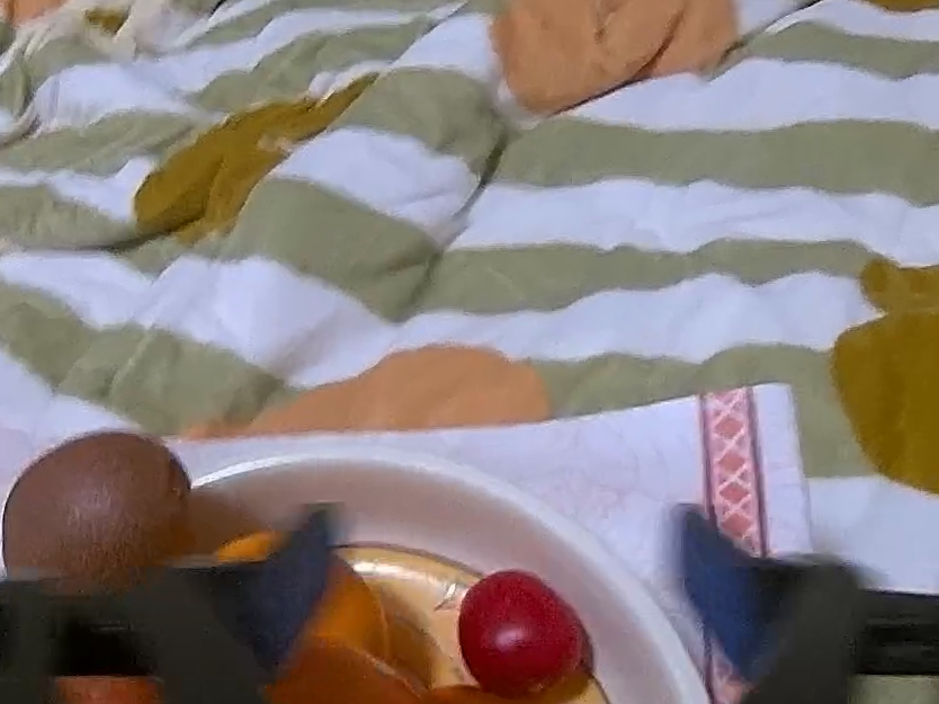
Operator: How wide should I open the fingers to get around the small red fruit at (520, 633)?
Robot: approximately 3 centimeters
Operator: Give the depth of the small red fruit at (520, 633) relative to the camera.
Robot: approximately 19 centimeters
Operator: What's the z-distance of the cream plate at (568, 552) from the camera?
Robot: approximately 21 centimeters
